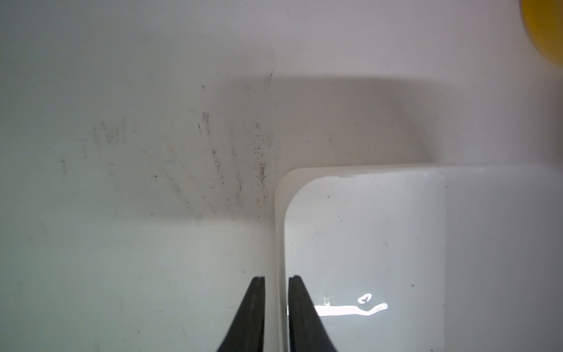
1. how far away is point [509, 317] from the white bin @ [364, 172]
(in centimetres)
15.4
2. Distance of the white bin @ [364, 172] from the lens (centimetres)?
13.6
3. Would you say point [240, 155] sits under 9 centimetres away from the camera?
no
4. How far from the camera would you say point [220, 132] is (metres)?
0.130
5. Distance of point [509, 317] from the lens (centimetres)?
14.8
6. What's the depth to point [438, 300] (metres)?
0.144
